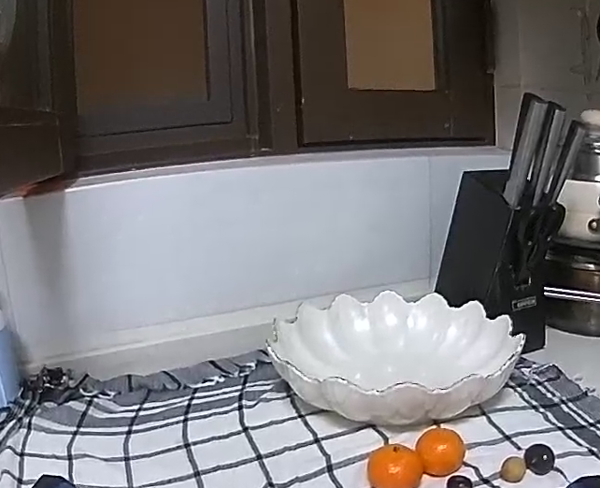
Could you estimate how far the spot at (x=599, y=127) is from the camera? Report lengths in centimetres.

76.1 centimetres

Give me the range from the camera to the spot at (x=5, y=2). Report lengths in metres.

0.559 metres

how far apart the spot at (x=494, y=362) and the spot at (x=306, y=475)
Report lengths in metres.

0.266 metres

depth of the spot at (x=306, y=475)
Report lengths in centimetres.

48.5 centimetres

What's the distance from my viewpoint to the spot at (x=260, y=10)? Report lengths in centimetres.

78.5 centimetres

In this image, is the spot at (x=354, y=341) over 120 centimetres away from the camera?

No

